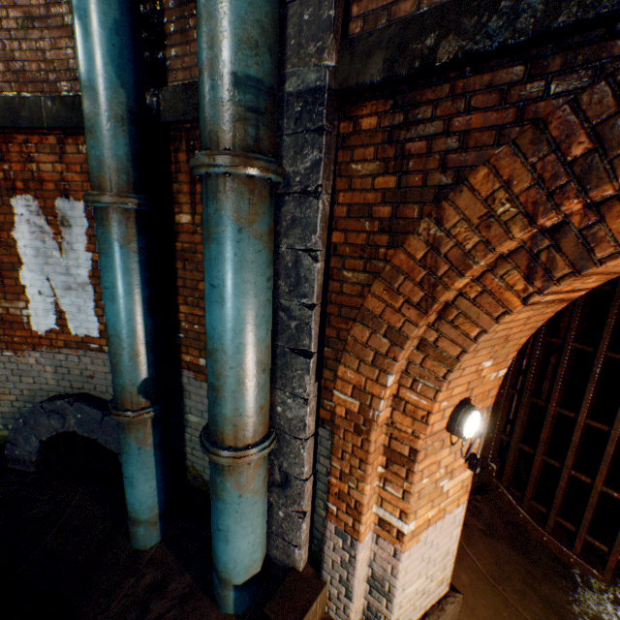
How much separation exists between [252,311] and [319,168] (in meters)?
1.08

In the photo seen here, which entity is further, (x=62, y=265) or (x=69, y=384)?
(x=69, y=384)

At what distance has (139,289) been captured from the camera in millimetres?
2814

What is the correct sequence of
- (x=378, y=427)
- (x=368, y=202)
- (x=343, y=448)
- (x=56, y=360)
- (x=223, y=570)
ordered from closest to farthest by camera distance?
1. (x=368, y=202)
2. (x=378, y=427)
3. (x=343, y=448)
4. (x=223, y=570)
5. (x=56, y=360)

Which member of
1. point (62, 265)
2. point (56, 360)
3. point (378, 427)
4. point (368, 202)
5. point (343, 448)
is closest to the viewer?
point (368, 202)

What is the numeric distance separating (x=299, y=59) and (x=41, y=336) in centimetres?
424

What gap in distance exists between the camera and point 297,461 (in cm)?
265

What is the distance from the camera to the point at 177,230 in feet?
10.2

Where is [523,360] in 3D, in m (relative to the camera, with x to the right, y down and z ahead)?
(3.26, 0.78, 4.74)

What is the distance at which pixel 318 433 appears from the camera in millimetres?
2721

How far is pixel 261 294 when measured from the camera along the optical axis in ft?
7.43

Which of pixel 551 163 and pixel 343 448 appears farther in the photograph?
pixel 343 448

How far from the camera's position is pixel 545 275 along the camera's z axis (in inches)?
60.8

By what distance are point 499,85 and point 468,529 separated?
15.7 ft

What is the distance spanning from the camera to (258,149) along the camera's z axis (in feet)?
6.57

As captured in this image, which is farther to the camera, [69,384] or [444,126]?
[69,384]

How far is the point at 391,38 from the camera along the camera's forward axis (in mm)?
1759

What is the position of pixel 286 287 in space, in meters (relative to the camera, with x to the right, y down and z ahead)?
(-0.18, -0.18, 2.39)

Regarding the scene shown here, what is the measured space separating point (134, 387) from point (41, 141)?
2790 mm

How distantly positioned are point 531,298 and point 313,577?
3.01 meters

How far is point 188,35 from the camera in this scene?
2619mm

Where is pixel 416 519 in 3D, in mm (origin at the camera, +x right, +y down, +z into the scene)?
(825, 1631, 2410)

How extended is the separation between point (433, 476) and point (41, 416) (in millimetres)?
4598
